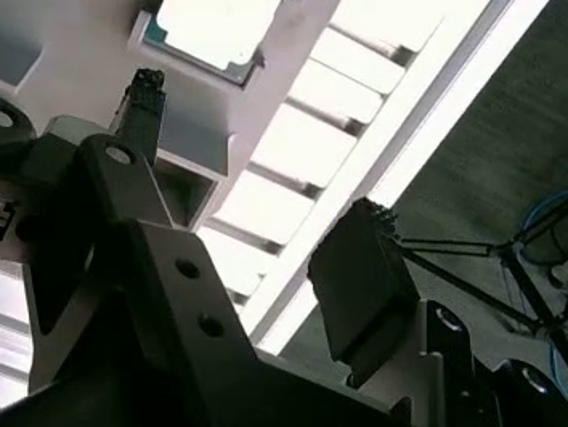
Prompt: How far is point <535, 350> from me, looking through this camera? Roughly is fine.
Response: 1.60 m

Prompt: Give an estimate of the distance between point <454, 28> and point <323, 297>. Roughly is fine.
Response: 0.19 m

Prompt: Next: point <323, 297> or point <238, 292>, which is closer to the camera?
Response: Point <323, 297>

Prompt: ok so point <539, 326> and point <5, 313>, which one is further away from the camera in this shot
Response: Point <539, 326>

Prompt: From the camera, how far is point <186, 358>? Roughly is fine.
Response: 0.07 m

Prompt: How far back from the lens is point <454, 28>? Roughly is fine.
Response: 0.29 m

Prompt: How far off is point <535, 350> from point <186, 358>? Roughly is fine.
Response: 1.67 m

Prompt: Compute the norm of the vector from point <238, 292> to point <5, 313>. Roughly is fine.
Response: 0.14 m

